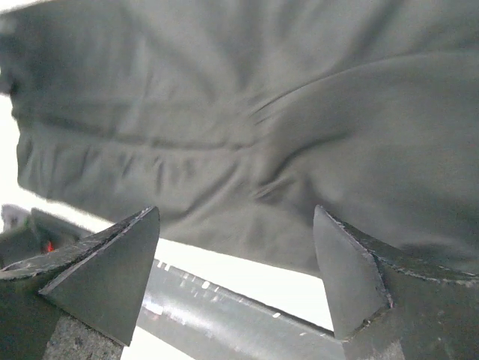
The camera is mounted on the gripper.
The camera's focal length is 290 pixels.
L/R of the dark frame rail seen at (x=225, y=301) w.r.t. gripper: left
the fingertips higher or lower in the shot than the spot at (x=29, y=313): higher
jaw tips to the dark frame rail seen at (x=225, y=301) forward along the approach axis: 1 cm
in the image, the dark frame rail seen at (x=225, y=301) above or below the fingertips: below
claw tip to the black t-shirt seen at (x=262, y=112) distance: 10 cm
